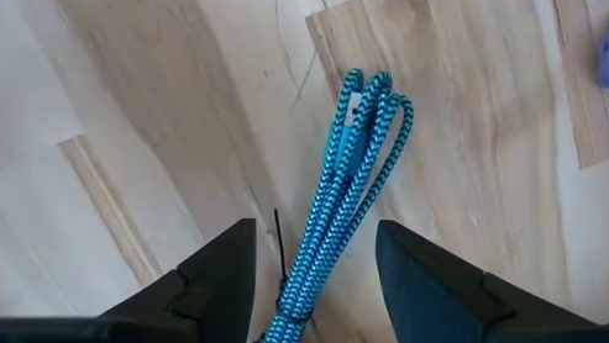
is the camera less than 10 centimetres away from the surface at (313,117)
no
is the camera less than 10 centimetres away from the surface at (353,321)
no
is the camera less than 21 centimetres away from the surface at (93,232)
yes
